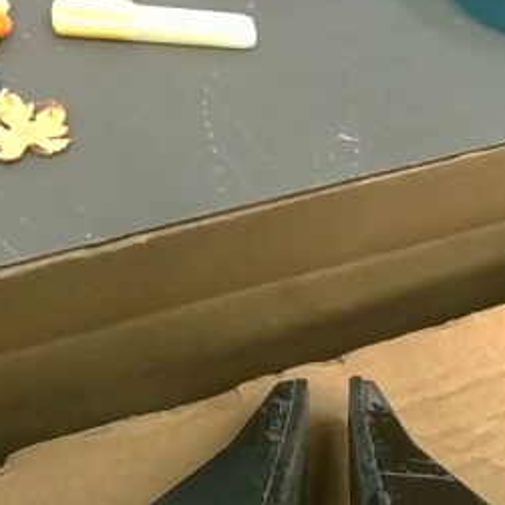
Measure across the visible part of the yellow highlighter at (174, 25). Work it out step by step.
Actual size ≈ 11.9 cm
Opposite edges: (51, 12), (257, 35)
Size in pixels = √((257 − 51)² + (35 − 12)²) = 207 px
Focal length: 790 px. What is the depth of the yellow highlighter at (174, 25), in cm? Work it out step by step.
Depth = focal length × actual size ÷ size in pixels = 790 × 11.9 ÷ 207 = 45.4 cm
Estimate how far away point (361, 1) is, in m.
0.55
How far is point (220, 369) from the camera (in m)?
0.18
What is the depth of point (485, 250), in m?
0.19
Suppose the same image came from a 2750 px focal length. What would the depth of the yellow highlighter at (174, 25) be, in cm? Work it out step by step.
Depth = focal length × actual size ÷ size in pixels = 2750 × 11.9 ÷ 207 = 158.1 cm
